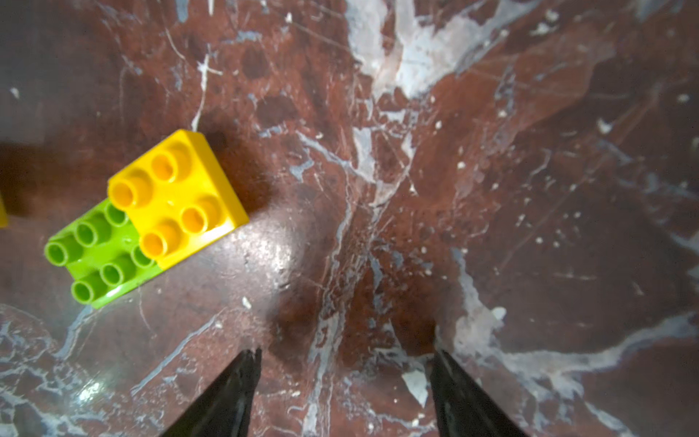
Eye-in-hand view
Question: is the gripper right of the yellow square seen at <173, 192>
(yes/no)
Answer: yes

Question: Operator question: how far should I jog the arm left/right and up/down to center on the lime-green lego brick?
Answer: left 0.093 m, up 0.039 m

Question: In the gripper's frame of reference, is the yellow square seen at <173, 192> up or down from the jaws' axis, and how much?
Answer: up 0.060 m

Question: tcp to the lime-green lego brick along the approach axis, how far
Answer: 0.014 m

